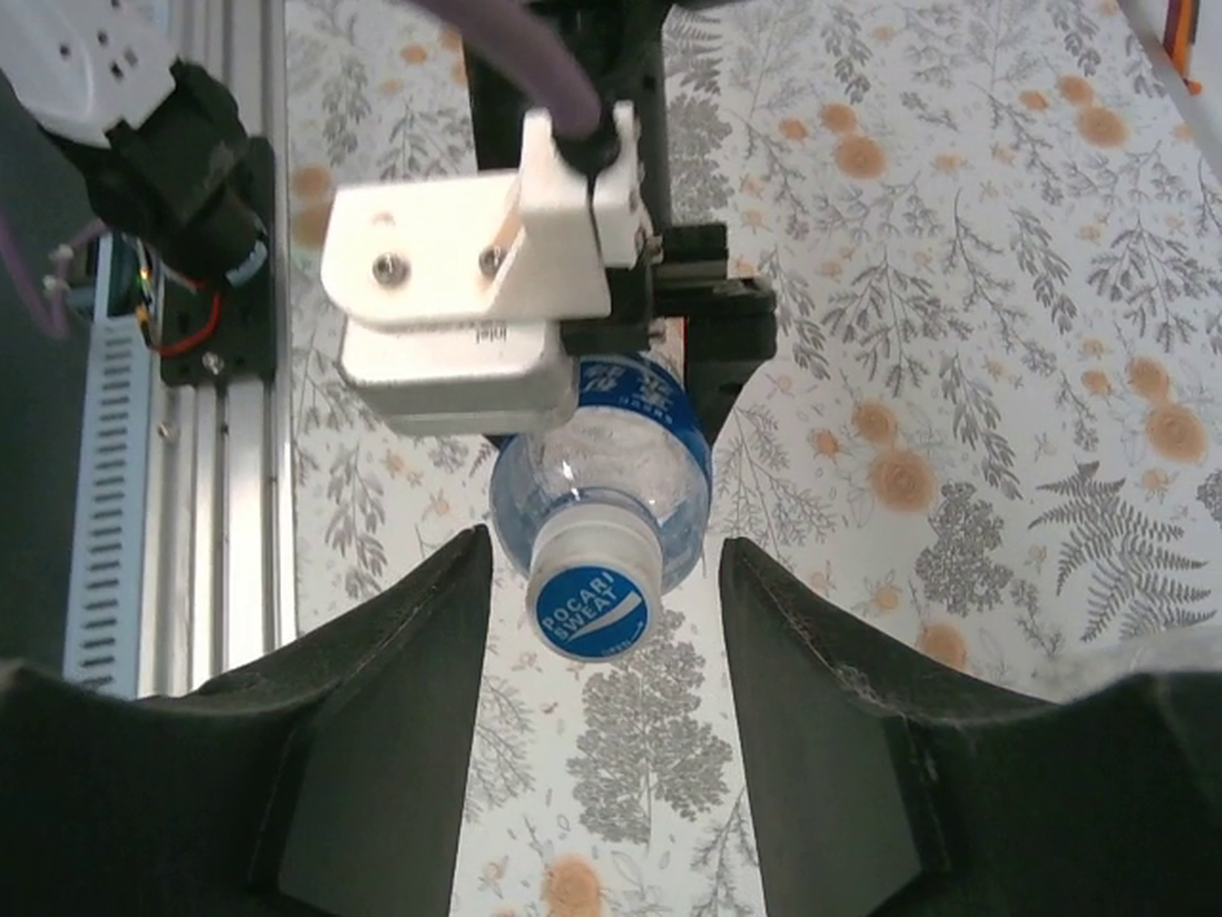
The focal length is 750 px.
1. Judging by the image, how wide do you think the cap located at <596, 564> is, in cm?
It measures about 2.9 cm.
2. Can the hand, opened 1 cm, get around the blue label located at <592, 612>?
no
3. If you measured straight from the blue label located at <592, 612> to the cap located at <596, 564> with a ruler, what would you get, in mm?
Estimated: 12 mm.
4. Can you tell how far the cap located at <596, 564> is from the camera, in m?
The depth is 0.159 m.
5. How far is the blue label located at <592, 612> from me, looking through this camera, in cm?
About 16.3 cm from the camera.
